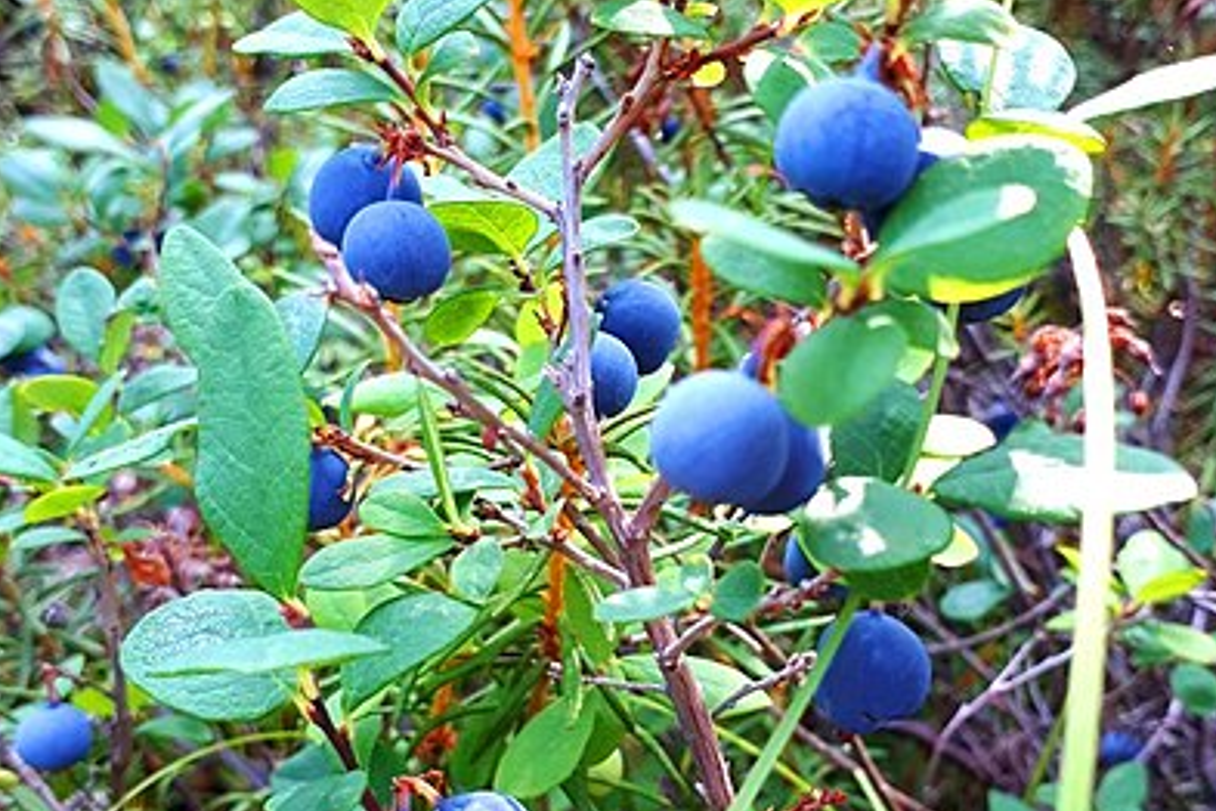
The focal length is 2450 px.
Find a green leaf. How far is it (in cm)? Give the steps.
Location: (252, 441)
Endpoints: (242, 283), (267, 589)
Span in pixels = √((267 − 242)² + (589 − 283)²) = 307 px
Real span ≈ 2.5 cm
Depth = focal length × real span / span in pixels = 2450 × 2.5 / 307 = 20.0 cm
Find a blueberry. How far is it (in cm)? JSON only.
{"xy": [849, 143], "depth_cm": 16.1}
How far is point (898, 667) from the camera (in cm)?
19.5
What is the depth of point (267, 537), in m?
0.198
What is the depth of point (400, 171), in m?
0.205
